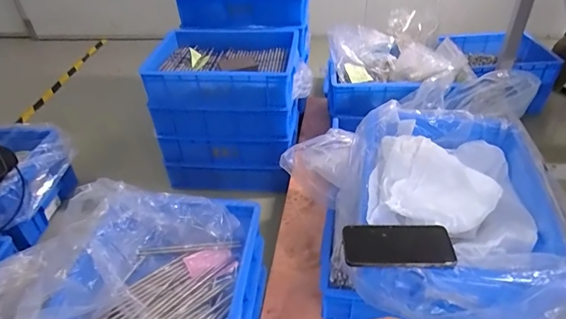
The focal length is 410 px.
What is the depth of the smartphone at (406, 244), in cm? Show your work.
Opposite edges: (342, 245), (452, 245)
Actual size across the view ≈ 16.9 cm
Size in the image = 452 − 342 = 110 px
Distance from the camera = focal length × actual size / size in the image = 410 × 16.9 / 110 = 63.0 cm
